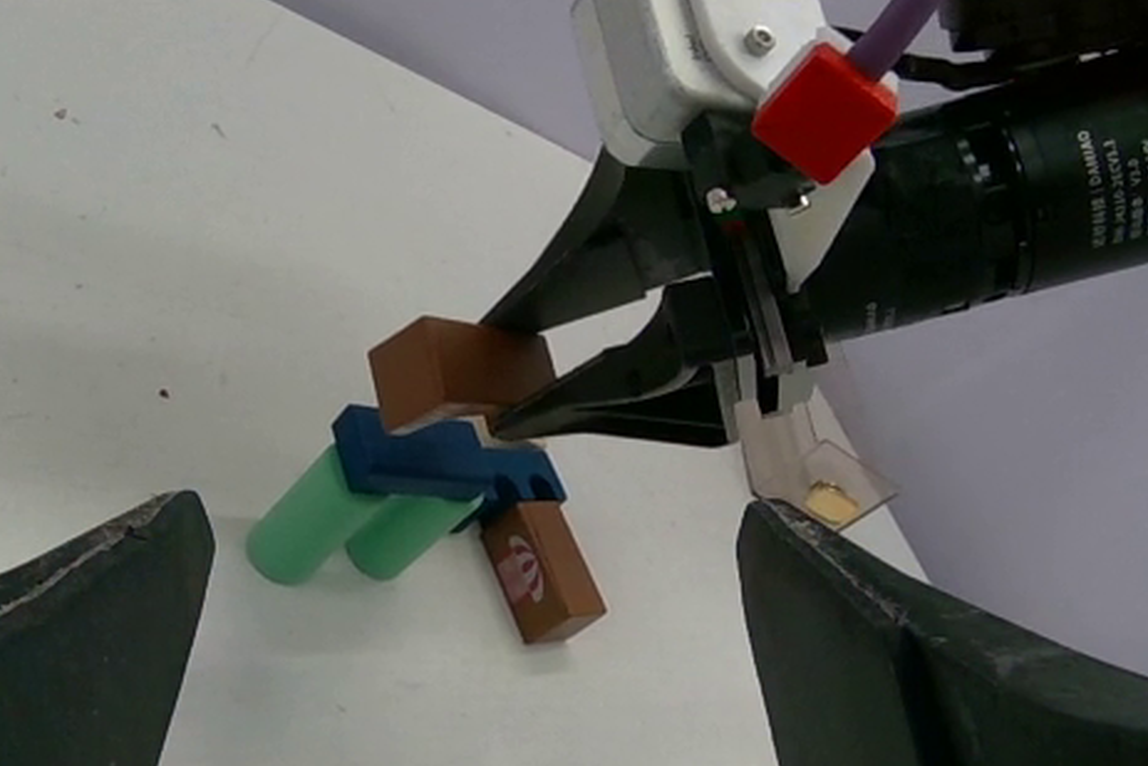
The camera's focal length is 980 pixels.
To pick up the brown block at pixel (549, 586), how wide is it across?
Options: 4.0 centimeters | 2.2 centimeters
=> 4.0 centimeters
From end to end, how long is the brown block at pixel (549, 586)?
Options: 6.2 centimeters | 11.6 centimeters | 41.1 centimeters | 21.9 centimeters
=> 6.2 centimeters
